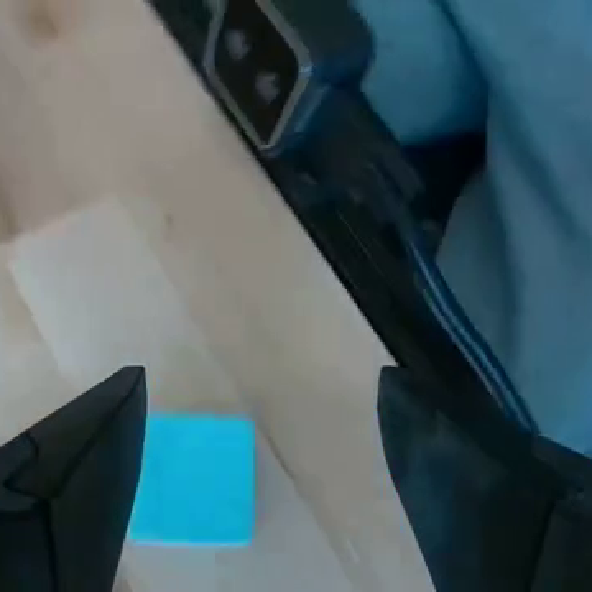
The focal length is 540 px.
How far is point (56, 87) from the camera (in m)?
0.192
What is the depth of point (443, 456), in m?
0.082
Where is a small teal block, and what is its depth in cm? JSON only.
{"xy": [189, 477], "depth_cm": 12.8}
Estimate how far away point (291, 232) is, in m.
0.187
